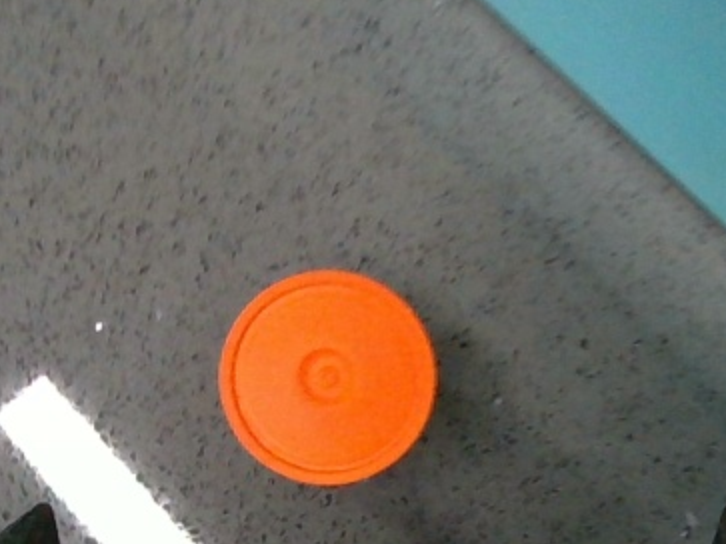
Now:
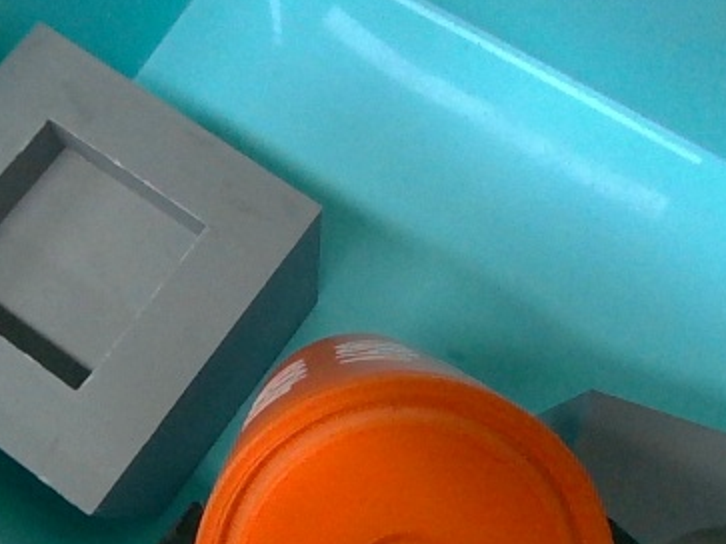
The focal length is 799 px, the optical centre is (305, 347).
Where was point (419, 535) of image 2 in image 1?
moved
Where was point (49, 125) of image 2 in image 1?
out of view
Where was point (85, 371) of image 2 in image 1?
out of view
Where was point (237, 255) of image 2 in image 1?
out of view
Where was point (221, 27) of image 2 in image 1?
out of view
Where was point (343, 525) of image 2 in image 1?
moved
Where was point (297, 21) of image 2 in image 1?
out of view
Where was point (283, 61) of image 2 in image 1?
out of view
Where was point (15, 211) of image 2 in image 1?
out of view
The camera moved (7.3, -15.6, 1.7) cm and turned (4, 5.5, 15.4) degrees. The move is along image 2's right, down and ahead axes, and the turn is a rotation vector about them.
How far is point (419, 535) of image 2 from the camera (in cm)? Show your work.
Match in image 1: it moved, so can't triangulate
Estimated depth ~ 8.4 cm
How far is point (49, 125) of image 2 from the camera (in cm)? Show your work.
Match in image 1: out of view, so can't triangulate
Estimated depth ~ 19.6 cm
